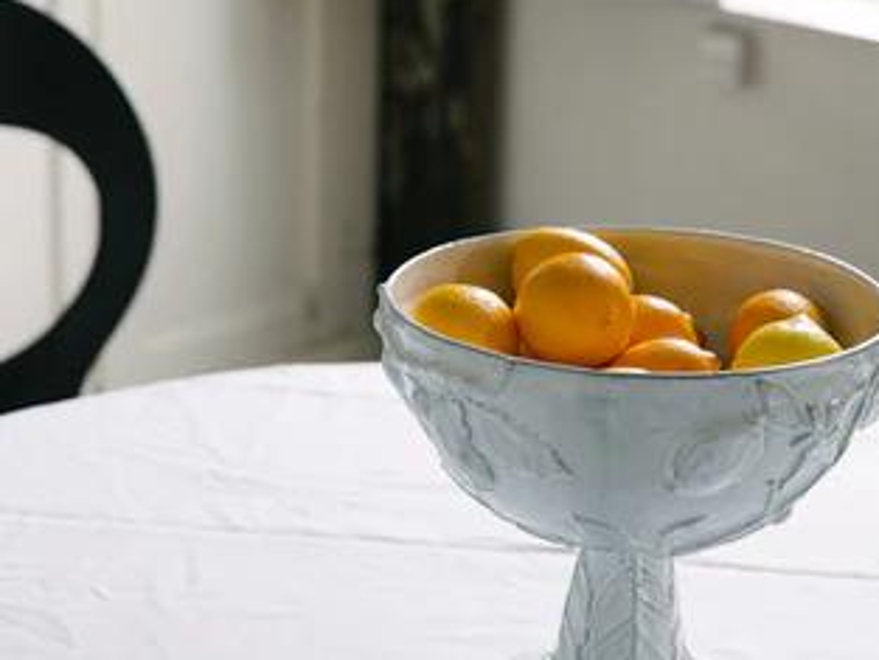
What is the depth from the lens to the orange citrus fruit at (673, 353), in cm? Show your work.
Edge pixels: (615, 361), (719, 361)
Physical size across the line of sight: about 5.4 cm
Apparent size = 719 - 615 = 104 px
Focal length: about 2340 px
Depth = focal length * physical size / apparent size = 2340 * 5.4 / 104 = 121.5 cm
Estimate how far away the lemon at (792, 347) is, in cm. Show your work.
Edge pixels: (730, 362), (840, 344)
Physical size across the line of sight: about 5.7 cm
Apparent size = sqrt((840 - 730)^2 + (362 - 344)^2) = 111 px
Depth = focal length * physical size / apparent size = 2340 * 5.7 / 111 = 120.2 cm
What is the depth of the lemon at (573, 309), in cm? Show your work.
Edge pixels: (514, 309), (633, 310)
Physical size across the line of sight: about 6.2 cm
Apparent size = sqrt((633 - 514)^2 + (310 - 309)^2) = 119 px
Depth = focal length * physical size / apparent size = 2340 * 6.2 / 119 = 121.9 cm
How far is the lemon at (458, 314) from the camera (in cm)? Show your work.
Edge pixels: (411, 306), (518, 341)
Physical size across the line of sight: about 6.0 cm
Apparent size = sqrt((518 - 411)^2 + (341 - 306)^2) = 113 px
Depth = focal length * physical size / apparent size = 2340 * 6.0 / 113 = 124.2 cm
